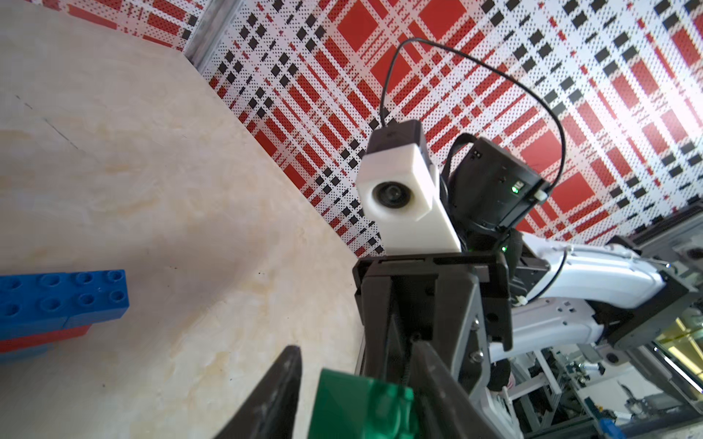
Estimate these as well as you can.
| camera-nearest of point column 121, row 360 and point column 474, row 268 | point column 474, row 268 |
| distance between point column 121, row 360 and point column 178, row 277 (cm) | 8.9 |
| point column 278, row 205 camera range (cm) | 51.1 |
